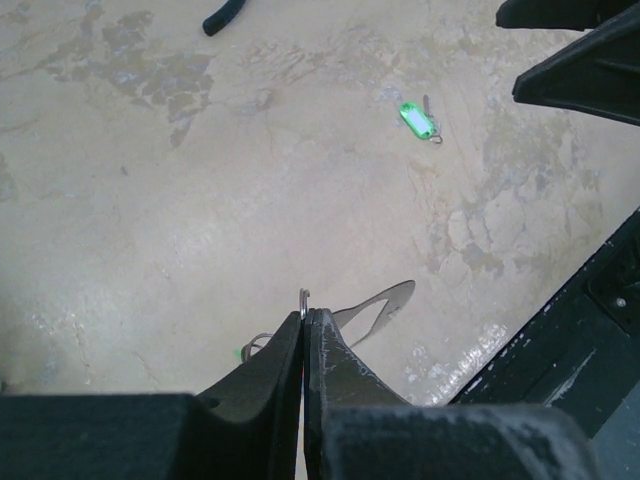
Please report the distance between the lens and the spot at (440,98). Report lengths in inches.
19.6
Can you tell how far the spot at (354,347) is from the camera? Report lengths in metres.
0.405
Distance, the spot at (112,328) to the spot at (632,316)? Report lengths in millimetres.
512
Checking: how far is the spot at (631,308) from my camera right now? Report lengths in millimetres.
437
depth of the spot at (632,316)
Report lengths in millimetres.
435
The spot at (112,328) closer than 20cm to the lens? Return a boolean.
false
